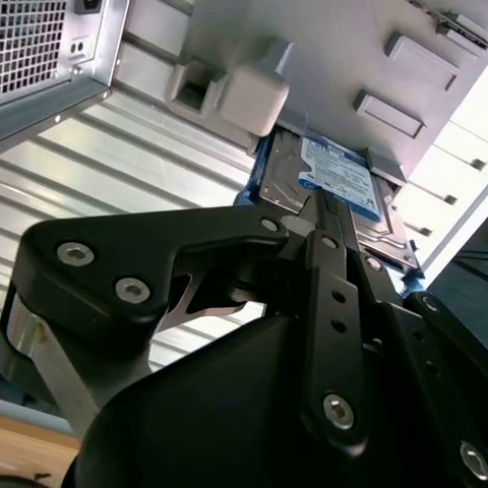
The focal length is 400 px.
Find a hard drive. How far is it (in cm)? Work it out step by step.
Pixel: (301, 165)
Opposite edges: (268, 154), (403, 223)
Span in the image = √((403 − 268)² + (223 − 154)²) = 152 px
True span ≈ 10.0 cm
Depth = focal length × true span ÷ span in the image = 400 × 10.0 ÷ 152 = 26.3 cm
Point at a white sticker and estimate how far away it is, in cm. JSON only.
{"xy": [340, 172], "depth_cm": 28.6}
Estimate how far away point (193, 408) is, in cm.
6.3
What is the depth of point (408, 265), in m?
0.230
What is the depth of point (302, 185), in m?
0.240
